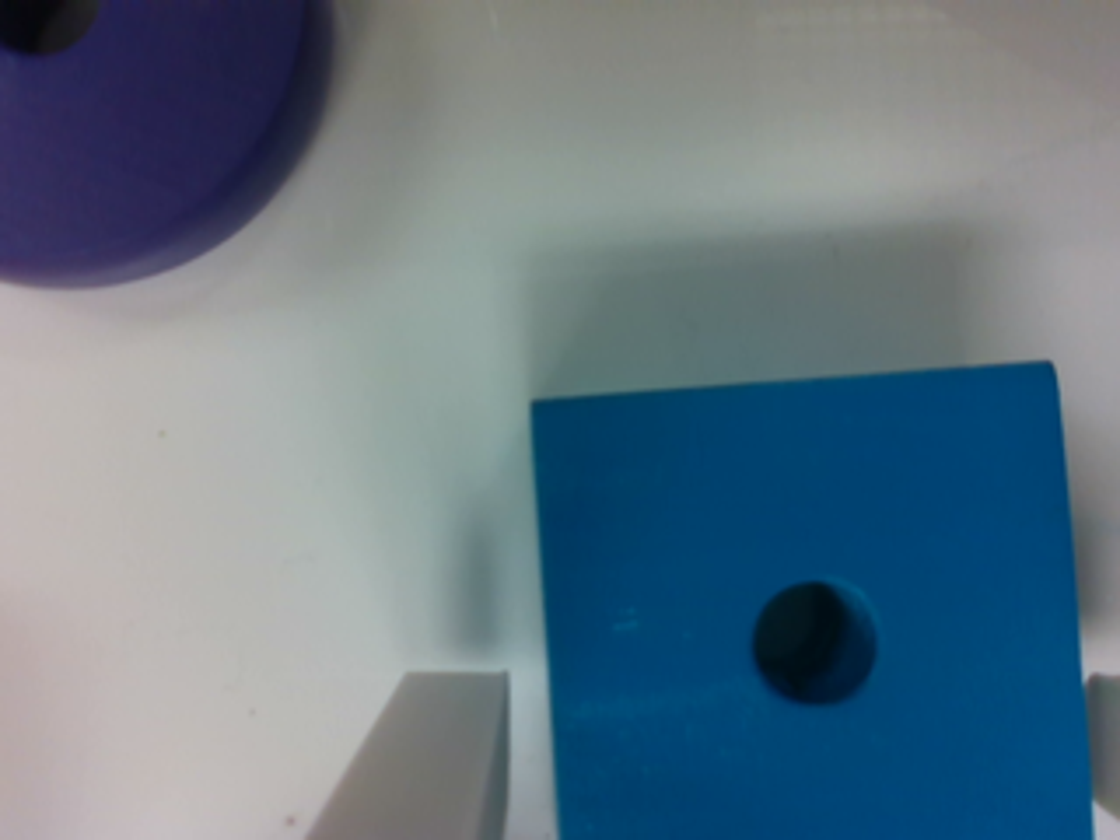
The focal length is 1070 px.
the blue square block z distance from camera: 150 millimetres
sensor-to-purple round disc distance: 151 millimetres
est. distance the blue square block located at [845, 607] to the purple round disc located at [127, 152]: 118 millimetres
